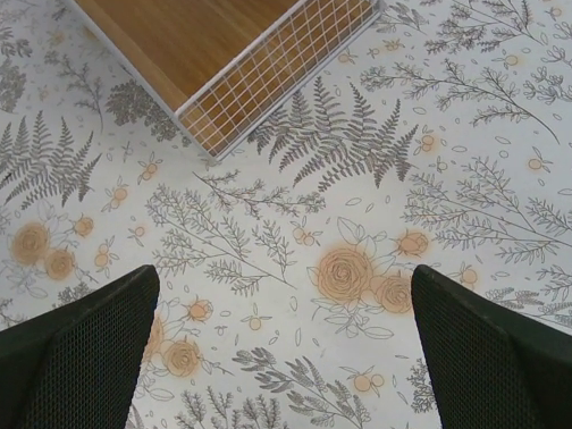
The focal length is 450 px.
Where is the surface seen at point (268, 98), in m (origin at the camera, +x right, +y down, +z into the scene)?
(-0.015, -0.098, 0.377)

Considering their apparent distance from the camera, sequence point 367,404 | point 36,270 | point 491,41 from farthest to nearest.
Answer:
1. point 36,270
2. point 491,41
3. point 367,404

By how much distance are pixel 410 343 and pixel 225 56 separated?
0.943 feet

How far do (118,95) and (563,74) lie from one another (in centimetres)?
38.9

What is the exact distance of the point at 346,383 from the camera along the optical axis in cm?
31.3

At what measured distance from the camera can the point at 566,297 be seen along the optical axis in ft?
0.97

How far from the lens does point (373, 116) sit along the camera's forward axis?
366 millimetres

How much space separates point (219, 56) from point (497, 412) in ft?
1.24

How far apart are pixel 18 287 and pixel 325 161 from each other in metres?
0.30

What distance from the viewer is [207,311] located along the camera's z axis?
352 mm

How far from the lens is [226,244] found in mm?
364

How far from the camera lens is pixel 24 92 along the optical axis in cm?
46.5

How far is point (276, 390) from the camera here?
1.058 feet

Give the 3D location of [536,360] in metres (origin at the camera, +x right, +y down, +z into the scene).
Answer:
(0.042, 0.024, 0.074)

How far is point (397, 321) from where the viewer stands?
317 millimetres

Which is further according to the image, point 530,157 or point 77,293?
point 77,293

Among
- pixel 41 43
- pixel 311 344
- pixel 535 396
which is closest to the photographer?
pixel 535 396

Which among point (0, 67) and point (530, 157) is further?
point (0, 67)

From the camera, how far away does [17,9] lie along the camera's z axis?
1.659 ft

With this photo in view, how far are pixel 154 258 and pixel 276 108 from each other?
0.17m

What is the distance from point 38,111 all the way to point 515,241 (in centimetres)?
45.6

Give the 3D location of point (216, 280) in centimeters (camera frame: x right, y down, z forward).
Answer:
(-5.6, 5.3, 35.7)

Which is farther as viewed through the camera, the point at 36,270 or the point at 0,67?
the point at 0,67
